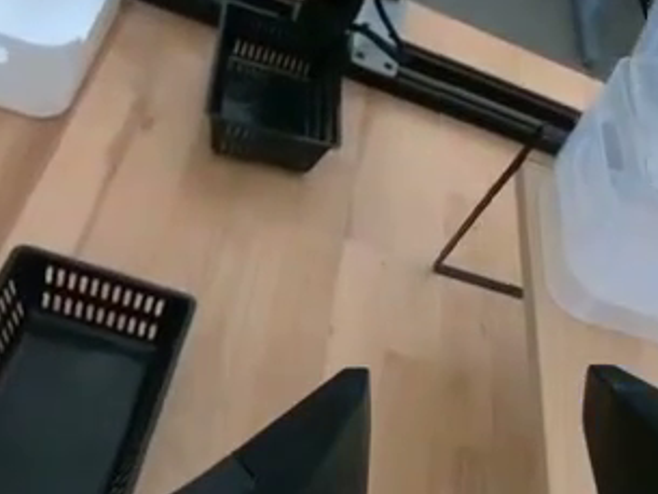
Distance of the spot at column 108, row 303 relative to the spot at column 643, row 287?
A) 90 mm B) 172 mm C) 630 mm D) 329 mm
D) 329 mm
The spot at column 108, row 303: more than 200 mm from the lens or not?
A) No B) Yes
B) Yes
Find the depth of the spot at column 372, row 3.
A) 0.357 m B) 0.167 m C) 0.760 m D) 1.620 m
C) 0.760 m
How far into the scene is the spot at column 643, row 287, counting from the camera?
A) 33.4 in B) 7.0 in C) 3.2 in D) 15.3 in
D) 15.3 in
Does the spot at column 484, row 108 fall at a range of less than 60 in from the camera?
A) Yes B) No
A) Yes
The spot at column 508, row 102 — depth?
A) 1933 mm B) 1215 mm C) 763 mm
C) 763 mm
